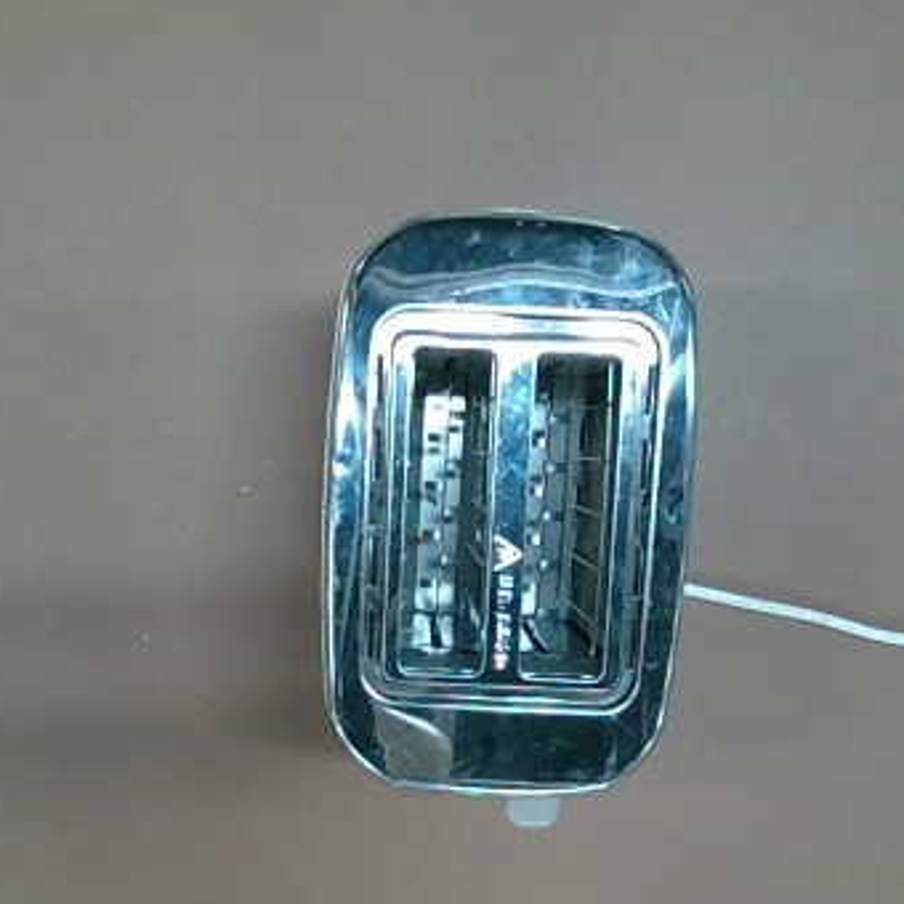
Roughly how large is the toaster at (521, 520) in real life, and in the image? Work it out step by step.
Actual span: about 24.4 cm
Opposite edges: (521, 216), (521, 796)
Span in the image = 796 - 216 = 580 px
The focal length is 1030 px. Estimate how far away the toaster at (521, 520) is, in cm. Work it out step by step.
Depth = focal length * actual span / span in the image = 1030 * 24.4 / 580 = 43.3 cm
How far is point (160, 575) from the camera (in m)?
0.621
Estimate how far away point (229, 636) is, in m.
0.625
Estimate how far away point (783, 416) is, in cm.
60.5
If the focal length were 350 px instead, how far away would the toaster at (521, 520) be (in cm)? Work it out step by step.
Depth = focal length * actual span / span in the image = 350 * 24.4 / 580 = 14.7 cm
